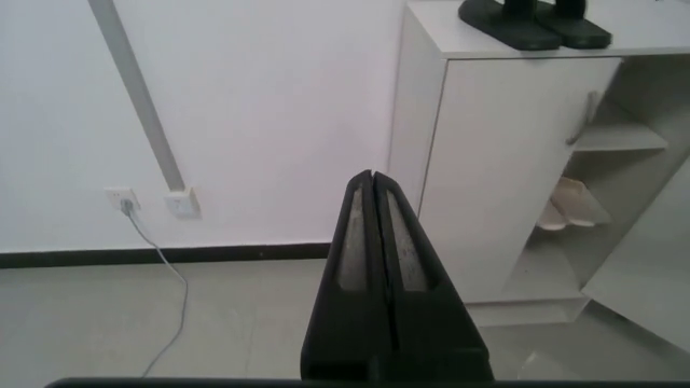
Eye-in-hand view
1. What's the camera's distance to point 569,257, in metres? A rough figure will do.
1.11 metres
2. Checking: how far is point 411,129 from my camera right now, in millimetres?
757 millimetres
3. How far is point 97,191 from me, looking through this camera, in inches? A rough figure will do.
42 inches
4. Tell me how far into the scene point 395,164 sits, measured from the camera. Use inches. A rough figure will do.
37 inches
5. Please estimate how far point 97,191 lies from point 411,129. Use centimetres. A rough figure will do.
95 centimetres
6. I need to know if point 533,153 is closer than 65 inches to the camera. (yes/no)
yes
